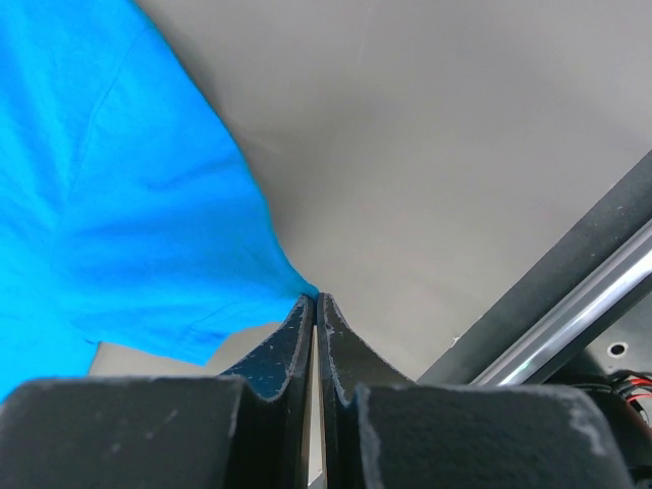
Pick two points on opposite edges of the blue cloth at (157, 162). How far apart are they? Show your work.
Actual span ≈ 19.3 cm
Endpoints: (157, 33), (157, 354)
Apparent span = 354 − 33 = 321 px
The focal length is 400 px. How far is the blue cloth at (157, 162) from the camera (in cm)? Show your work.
Distance from the camera = focal length × actual span ÷ apparent span = 400 × 19.3 ÷ 321 = 24.0 cm
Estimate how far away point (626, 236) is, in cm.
22.2
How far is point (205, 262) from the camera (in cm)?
24.2
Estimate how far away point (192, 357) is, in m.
0.267
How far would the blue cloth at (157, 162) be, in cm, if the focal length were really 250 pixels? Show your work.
Distance from the camera = focal length × actual span ÷ apparent span = 250 × 19.3 ÷ 321 = 15.0 cm
